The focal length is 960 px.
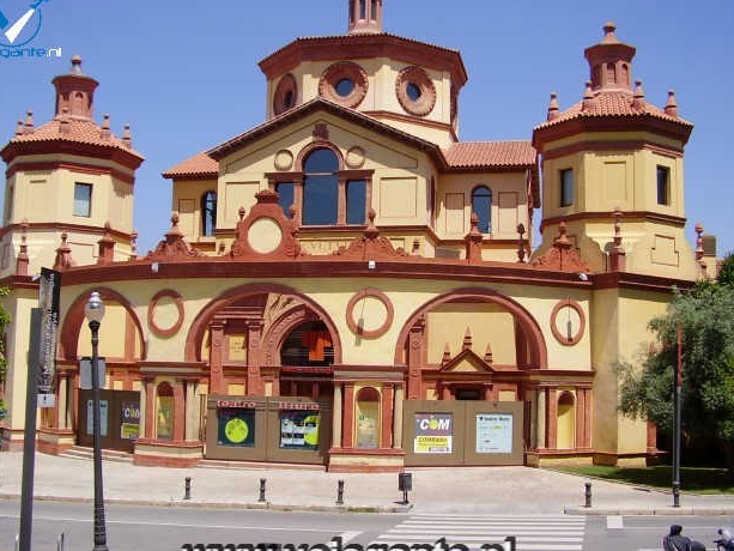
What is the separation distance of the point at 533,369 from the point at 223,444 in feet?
38.2

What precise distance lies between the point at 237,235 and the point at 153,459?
8652 mm

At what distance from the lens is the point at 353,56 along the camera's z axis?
152ft

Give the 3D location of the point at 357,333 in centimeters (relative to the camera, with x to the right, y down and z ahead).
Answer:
(-33, 202, 3341)

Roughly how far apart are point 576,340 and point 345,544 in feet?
59.9

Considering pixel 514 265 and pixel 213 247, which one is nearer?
pixel 514 265

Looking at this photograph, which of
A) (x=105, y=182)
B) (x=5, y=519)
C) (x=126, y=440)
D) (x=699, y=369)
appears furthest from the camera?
(x=105, y=182)

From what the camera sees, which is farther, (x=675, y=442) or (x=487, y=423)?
(x=487, y=423)

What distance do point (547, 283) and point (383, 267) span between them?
6.31 metres

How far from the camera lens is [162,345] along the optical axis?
1388 inches

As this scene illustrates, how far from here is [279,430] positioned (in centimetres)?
3427

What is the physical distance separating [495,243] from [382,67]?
9.95 meters

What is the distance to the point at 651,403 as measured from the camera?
30.8 meters

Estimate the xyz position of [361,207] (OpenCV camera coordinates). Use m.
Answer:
(-0.27, -3.00, 42.56)

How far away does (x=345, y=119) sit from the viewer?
139 ft

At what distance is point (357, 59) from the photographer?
1821 inches

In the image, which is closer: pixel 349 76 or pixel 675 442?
pixel 675 442

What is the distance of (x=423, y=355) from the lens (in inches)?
1677

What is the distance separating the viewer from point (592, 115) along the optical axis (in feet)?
126

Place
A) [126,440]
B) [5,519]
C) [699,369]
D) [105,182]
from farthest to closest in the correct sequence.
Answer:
[105,182], [126,440], [699,369], [5,519]

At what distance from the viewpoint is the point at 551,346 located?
35213mm

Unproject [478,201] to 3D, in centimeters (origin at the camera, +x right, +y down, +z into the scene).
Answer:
(533, -353, 4611)

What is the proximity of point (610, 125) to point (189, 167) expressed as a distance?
21.7 m
